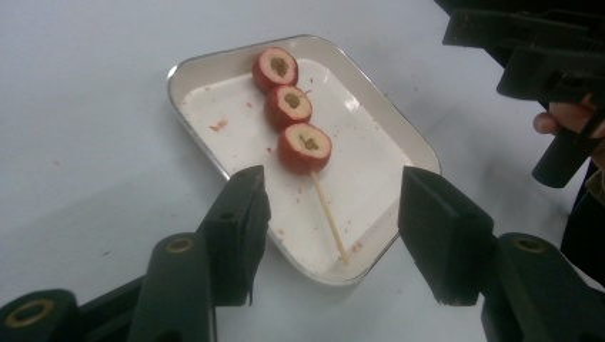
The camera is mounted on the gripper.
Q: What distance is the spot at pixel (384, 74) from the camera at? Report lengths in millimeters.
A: 294
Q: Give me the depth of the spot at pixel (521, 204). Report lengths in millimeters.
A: 282
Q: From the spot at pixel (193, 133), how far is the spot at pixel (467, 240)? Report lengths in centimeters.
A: 12.6
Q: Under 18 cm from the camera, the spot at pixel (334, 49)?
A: No.
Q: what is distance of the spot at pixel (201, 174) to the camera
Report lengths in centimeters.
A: 16.2
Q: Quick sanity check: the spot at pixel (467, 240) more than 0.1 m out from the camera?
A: No.
